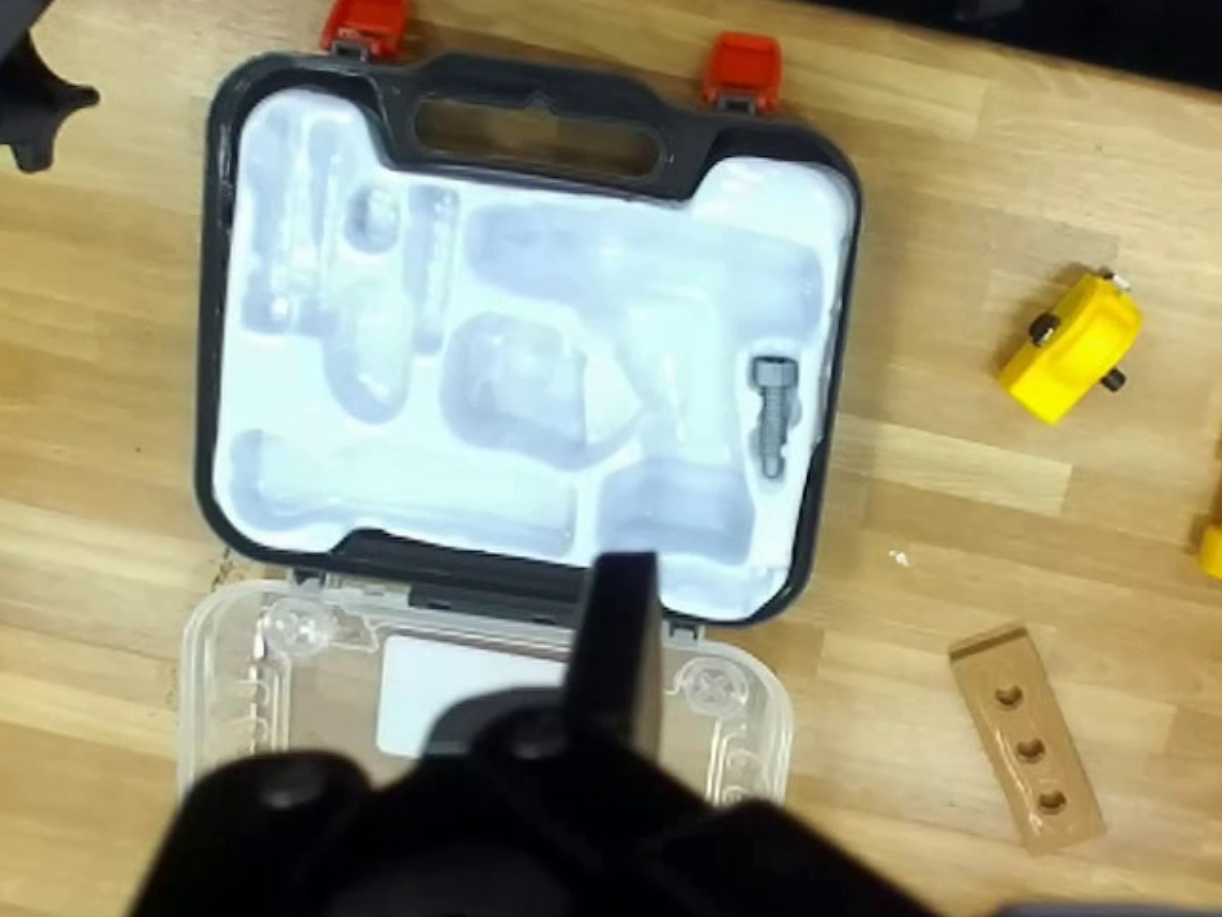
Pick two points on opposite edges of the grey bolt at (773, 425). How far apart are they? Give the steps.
Real span ≈ 5.5 cm
Edge pixels: (773, 357), (773, 479)
Span in the image = 479 - 357 = 122 px
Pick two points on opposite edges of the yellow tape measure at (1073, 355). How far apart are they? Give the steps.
Real span ≈ 6.6 cm
Edge pixels: (1020, 406), (1133, 299)
Span in the image = sqrt((1133 - 1020)^2 + (406 - 299)^2) = 156 px
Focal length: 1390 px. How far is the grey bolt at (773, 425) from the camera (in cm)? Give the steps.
Distance = focal length * real span / span in the image = 1390 * 5.5 / 122 = 62.7 cm
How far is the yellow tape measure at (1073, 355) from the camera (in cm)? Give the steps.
Distance = focal length * real span / span in the image = 1390 * 6.6 / 156 = 58.8 cm
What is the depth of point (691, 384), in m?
0.612
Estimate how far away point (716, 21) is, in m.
0.600
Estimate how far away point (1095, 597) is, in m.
0.670
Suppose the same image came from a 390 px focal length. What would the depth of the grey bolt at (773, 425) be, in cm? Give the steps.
Distance = focal length * real span / span in the image = 390 * 5.5 / 122 = 17.6 cm
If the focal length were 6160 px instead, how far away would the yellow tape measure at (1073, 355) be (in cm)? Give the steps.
Distance = focal length * real span / span in the image = 6160 * 6.6 / 156 = 260.6 cm
